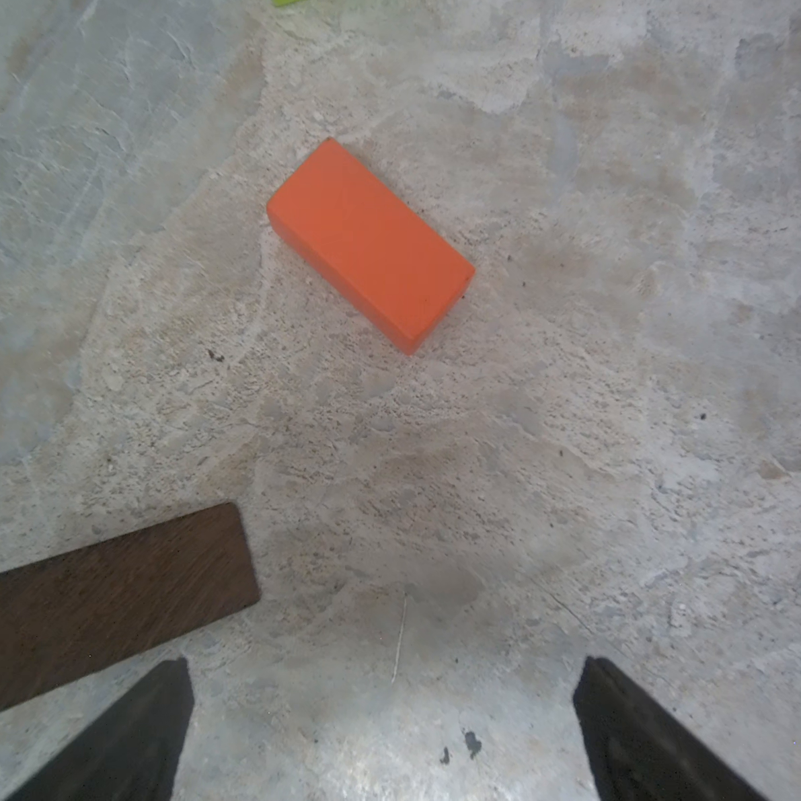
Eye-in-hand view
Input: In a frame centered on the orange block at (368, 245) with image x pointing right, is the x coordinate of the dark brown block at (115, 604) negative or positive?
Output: negative
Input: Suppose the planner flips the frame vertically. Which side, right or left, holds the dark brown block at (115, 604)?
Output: left
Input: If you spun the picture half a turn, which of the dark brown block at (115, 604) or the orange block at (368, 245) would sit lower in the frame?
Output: the orange block
